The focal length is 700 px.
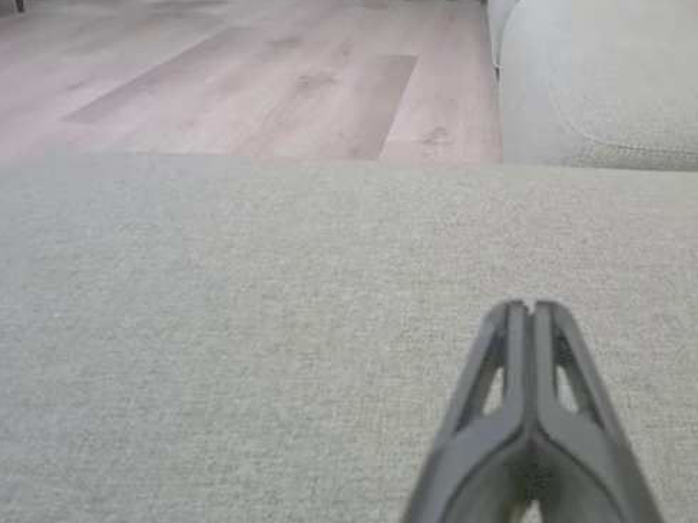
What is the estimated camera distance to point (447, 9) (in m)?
3.20

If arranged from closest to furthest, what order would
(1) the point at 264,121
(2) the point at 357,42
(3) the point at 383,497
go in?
1. (3) the point at 383,497
2. (1) the point at 264,121
3. (2) the point at 357,42

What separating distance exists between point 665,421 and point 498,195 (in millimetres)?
202

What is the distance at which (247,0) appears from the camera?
326.0 cm

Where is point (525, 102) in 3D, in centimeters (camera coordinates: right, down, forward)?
(24.0, -22.2, 94.4)

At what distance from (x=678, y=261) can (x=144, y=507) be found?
0.24m

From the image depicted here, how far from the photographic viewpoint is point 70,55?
2290 mm

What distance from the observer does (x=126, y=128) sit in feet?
5.58

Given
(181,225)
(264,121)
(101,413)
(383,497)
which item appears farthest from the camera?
(264,121)

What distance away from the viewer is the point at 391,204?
39.9 centimetres

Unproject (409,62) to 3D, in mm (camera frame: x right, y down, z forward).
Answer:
(195, -643, 2281)

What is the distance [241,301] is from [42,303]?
0.266 ft

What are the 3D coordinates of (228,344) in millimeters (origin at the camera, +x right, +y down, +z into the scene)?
(-44, 32, 284)

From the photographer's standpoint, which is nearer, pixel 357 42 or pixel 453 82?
pixel 453 82

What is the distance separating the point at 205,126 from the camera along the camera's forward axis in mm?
1708

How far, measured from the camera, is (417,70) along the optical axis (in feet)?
7.16

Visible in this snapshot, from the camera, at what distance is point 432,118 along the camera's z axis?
69.34 inches

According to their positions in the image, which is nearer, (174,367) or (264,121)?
(174,367)

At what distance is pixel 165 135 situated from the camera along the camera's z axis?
1.65 meters

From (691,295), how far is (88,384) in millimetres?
241

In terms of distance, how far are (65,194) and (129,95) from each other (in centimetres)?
157.5

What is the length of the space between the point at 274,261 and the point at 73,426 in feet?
0.38

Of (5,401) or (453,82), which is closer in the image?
(5,401)
